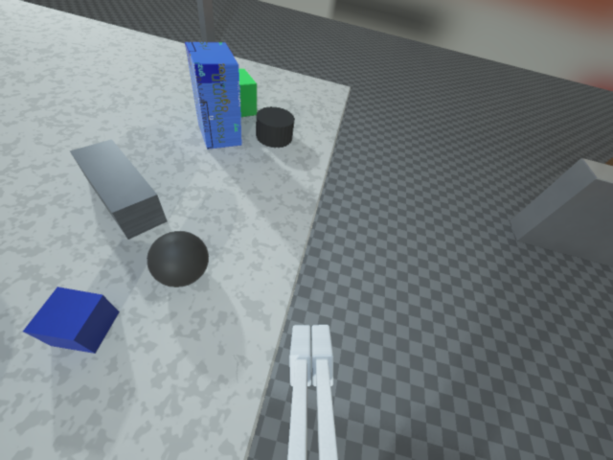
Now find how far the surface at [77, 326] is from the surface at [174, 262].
6.3 cm

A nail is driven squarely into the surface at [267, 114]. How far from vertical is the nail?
0 degrees

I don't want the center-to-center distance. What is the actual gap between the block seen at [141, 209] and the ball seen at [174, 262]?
3.6 cm

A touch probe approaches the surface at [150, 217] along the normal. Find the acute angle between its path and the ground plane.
0 degrees

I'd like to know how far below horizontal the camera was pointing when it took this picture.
51 degrees

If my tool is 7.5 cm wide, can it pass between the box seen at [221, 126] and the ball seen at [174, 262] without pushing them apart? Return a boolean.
True

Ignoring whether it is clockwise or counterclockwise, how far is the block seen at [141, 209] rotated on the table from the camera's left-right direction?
46 degrees

